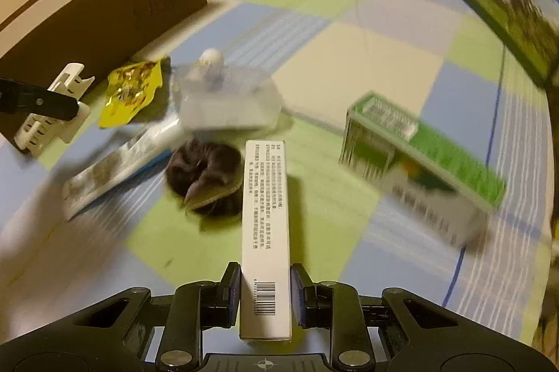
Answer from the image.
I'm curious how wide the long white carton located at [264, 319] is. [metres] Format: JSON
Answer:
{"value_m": 0.020}
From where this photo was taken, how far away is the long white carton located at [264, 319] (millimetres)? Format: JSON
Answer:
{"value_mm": 116}
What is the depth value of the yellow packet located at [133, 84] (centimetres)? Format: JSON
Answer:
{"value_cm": 28.9}
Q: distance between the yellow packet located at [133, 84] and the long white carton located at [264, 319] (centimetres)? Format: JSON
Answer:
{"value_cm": 28.1}
